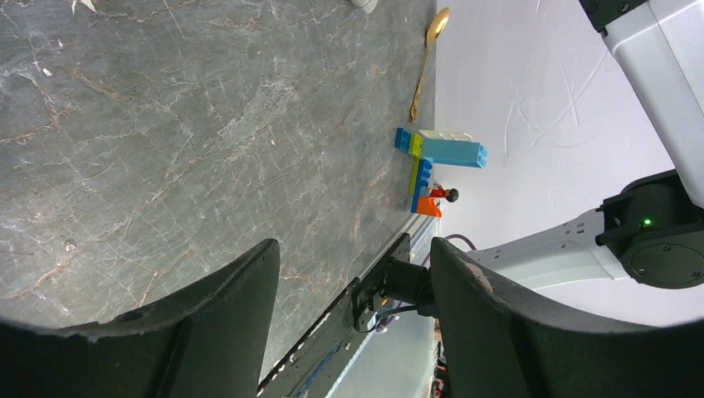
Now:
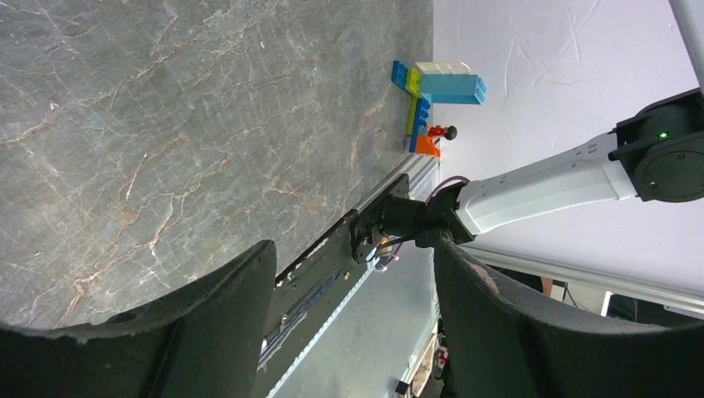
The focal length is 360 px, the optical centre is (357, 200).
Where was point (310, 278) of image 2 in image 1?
[312, 355]
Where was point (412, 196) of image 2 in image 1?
[413, 253]
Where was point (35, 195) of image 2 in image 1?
hidden
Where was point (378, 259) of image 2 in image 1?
[378, 321]
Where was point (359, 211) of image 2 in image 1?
[361, 279]
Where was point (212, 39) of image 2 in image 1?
[225, 148]
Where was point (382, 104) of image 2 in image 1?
[386, 171]
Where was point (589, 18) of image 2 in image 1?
[586, 88]
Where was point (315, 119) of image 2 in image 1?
[321, 201]
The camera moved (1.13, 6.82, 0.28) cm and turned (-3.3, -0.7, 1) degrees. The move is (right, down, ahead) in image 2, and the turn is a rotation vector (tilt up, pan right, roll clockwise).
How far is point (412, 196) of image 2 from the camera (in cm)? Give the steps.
Same point in image 1: (413, 253)
Lens distortion: small
Without the rotation = (413, 253) rotated by (3.3, 0.7, -1) degrees = (418, 231)
Disparity in y = 231 - 196 = 35 px
Pixels from centre = 231 - 200 = 31 px
Depth = (focal length * move down - pixels from centre * move ahead) / disparity = (360 * 6.82 - 31 * 0.28) / 35 = (2455.2 - 8.68) / 35 = 2446.52 / 35 = 69.9 cm
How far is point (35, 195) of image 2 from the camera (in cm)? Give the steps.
Same point in image 1: hidden, so can't triangulate
Depth by eye: about 19.1 cm
